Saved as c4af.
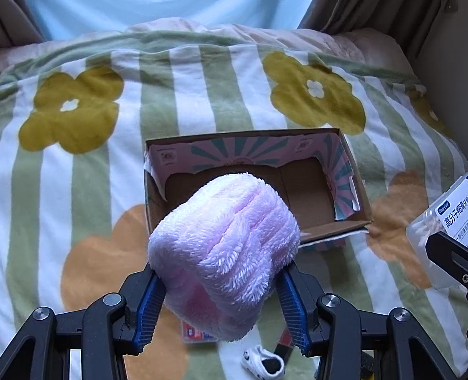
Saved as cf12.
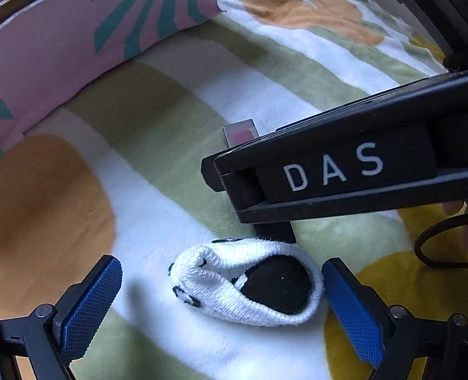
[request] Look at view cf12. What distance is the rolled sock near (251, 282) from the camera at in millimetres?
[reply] 95
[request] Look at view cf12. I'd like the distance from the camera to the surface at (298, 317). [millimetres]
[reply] 92
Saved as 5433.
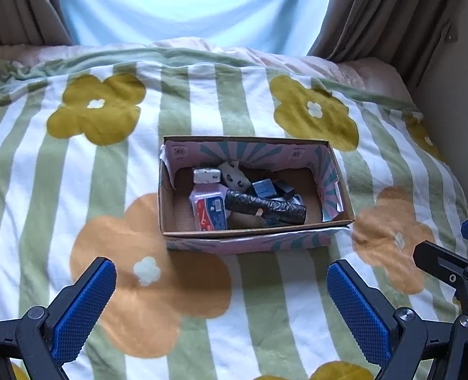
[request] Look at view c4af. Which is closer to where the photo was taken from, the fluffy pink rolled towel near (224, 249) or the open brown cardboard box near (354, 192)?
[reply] fluffy pink rolled towel
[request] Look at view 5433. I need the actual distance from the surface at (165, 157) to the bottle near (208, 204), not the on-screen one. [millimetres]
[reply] 107
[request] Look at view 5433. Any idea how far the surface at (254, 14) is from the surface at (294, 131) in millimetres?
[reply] 652
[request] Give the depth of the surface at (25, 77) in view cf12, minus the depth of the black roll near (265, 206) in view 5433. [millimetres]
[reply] -330
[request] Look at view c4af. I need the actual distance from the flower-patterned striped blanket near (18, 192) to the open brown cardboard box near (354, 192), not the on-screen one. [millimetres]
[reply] 591
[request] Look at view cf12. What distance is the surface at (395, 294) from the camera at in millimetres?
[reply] 121
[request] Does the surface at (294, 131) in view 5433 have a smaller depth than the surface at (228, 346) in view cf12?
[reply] No.
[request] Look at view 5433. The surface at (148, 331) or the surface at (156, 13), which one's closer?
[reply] surface at (148, 331)
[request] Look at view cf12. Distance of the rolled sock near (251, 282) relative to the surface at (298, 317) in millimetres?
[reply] 25
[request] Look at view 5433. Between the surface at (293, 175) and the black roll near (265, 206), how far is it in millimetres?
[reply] 132
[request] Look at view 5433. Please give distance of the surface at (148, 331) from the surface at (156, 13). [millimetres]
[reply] 1036
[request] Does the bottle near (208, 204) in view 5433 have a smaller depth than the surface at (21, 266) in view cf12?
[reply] No.
